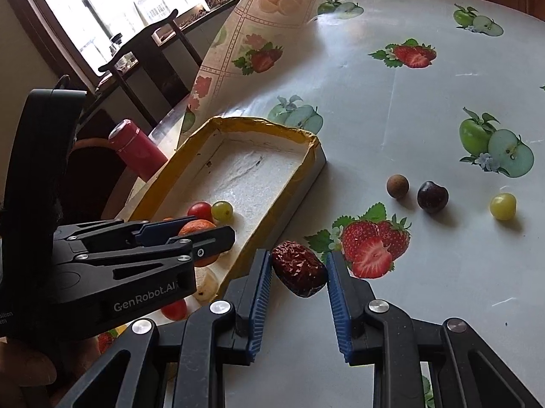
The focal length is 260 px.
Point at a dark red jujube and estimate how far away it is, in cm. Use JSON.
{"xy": [299, 274], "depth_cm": 11.2}
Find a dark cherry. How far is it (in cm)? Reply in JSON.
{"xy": [432, 197], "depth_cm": 20.7}
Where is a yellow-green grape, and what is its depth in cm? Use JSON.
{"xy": [503, 206], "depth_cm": 17.5}
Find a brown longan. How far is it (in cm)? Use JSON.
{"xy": [398, 186], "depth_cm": 23.0}
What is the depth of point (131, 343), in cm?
5.6
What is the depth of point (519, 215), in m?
0.176
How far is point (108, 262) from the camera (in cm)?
10.2
